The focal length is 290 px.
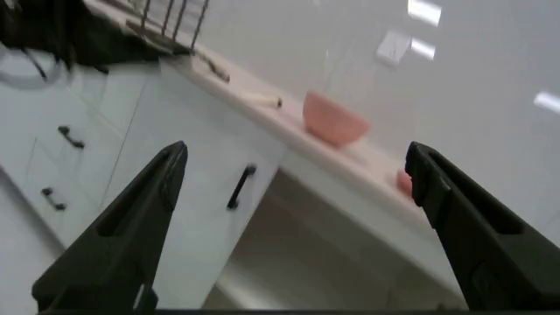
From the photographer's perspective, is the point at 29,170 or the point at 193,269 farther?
the point at 29,170

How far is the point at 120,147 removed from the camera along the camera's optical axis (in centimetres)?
72.4

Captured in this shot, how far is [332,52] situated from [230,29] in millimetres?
490

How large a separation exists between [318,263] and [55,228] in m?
0.821

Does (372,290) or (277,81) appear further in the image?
(277,81)

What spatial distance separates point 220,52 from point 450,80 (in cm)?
92.6

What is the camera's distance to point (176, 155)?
11.1cm

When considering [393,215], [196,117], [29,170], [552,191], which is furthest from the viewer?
[29,170]

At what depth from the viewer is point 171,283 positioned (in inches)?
25.95

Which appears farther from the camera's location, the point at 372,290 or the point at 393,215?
the point at 372,290

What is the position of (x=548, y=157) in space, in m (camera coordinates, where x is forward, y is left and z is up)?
(0.786, -0.753, -0.001)

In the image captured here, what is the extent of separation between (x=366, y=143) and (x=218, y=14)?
2.834 ft

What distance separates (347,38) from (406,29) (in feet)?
0.628

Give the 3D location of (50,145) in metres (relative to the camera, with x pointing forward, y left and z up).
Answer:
(0.892, 0.708, 0.037)

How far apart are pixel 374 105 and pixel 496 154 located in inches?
15.15

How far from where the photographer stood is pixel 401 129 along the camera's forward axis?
95.2 centimetres

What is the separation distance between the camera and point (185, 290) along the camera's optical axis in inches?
25.17

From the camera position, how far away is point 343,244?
936 millimetres

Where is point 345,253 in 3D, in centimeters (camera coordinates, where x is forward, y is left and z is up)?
(92.3, -22.0, -31.0)

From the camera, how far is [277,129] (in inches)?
19.36

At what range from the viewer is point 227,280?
2.015 ft

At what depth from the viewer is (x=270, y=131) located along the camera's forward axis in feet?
1.641

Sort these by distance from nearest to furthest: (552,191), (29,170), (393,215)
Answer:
(393,215) < (552,191) < (29,170)
